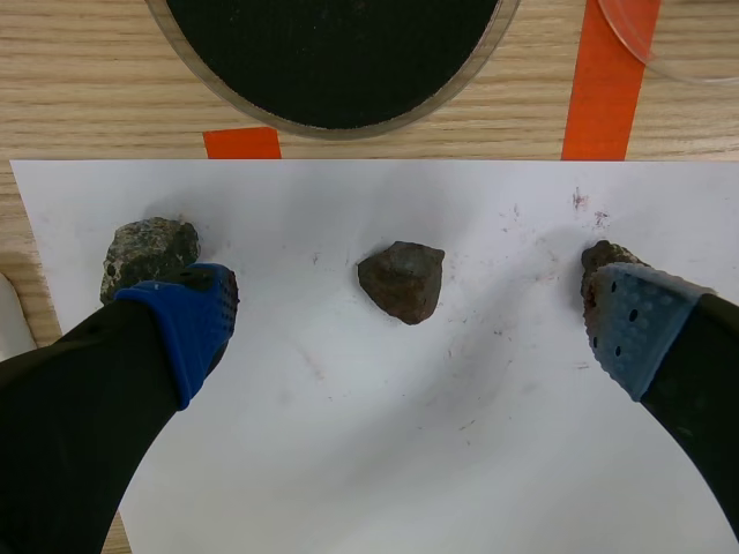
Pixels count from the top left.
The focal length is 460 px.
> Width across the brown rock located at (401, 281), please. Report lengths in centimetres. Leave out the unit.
2.5
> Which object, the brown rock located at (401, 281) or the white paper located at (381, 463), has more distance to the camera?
white paper
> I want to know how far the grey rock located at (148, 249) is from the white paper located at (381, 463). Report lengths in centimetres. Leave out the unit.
11.8
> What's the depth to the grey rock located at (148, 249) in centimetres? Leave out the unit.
11.8
